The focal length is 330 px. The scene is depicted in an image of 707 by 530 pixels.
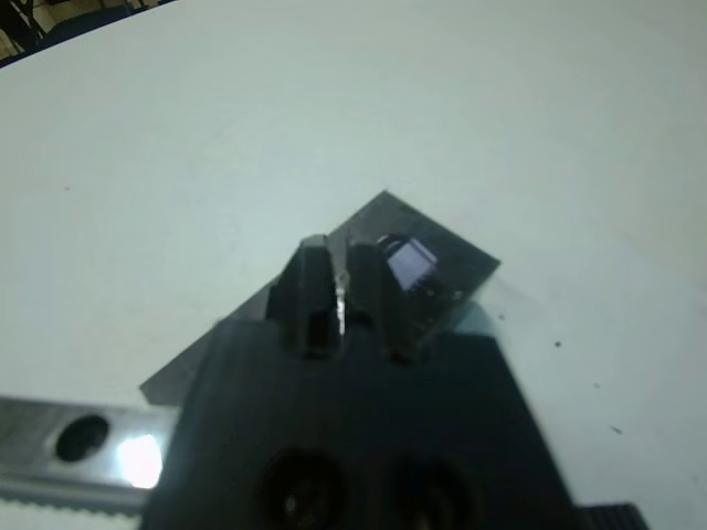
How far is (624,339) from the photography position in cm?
13.3

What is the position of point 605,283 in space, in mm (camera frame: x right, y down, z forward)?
(124, 7, 149)

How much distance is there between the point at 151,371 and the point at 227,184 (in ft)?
0.408

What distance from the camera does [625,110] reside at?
230 mm

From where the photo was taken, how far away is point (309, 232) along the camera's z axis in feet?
0.603

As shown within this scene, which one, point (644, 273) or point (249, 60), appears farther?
point (249, 60)

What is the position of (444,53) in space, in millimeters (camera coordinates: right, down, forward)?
(102, -202, 306)

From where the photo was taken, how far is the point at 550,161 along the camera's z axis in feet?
0.661

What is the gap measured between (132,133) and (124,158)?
0.035 metres

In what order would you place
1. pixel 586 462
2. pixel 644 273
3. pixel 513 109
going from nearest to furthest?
pixel 586 462, pixel 644 273, pixel 513 109

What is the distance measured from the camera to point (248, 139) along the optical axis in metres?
0.245

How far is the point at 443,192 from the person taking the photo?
0.194 metres

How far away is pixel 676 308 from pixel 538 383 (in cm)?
7.8

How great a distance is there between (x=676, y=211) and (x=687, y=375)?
9.9 centimetres

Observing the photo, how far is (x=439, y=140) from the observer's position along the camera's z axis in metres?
0.225

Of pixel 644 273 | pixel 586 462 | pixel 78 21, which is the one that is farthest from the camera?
pixel 78 21

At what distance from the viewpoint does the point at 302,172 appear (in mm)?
217

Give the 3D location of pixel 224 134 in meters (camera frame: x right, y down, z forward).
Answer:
(-0.087, -0.103, 0.252)

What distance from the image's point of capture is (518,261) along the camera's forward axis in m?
0.160

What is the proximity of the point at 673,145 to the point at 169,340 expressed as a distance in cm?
32.2

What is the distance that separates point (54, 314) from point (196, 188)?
0.345 feet

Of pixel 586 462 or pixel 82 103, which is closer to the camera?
pixel 586 462

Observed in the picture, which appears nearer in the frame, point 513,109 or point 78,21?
point 513,109
